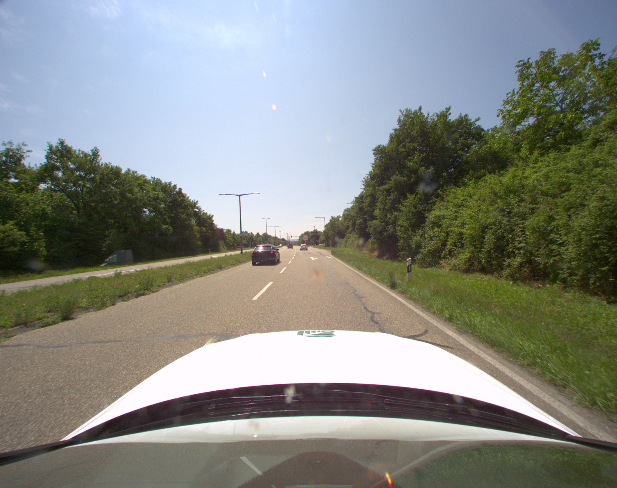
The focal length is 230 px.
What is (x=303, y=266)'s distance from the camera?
15269 millimetres

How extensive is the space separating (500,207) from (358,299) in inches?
286

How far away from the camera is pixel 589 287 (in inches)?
230

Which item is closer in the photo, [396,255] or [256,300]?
[256,300]

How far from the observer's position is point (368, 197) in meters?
23.2

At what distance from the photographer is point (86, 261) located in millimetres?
22965

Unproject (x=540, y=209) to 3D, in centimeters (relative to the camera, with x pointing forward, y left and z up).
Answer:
(757, -746, 108)

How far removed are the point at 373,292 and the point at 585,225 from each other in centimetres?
547

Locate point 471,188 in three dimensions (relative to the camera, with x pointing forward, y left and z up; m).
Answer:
(13.88, -9.57, 3.22)

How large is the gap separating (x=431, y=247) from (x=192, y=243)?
4192 centimetres

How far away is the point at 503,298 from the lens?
551 cm

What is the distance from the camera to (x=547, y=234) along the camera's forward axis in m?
7.04

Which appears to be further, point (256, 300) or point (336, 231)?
point (336, 231)

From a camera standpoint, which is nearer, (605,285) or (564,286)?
(605,285)

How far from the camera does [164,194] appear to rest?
1660 inches

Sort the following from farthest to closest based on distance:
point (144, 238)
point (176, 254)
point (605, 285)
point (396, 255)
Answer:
point (176, 254) > point (144, 238) > point (396, 255) > point (605, 285)

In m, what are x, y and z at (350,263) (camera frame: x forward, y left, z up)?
(16.14, -2.61, -1.42)

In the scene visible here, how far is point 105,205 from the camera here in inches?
1027

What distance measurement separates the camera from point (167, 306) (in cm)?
595

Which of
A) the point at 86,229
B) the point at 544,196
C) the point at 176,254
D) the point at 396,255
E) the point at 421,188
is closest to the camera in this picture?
the point at 544,196

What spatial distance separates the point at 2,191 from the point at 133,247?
13530mm

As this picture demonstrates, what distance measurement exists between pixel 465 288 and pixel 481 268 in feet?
14.1

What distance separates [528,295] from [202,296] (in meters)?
8.92
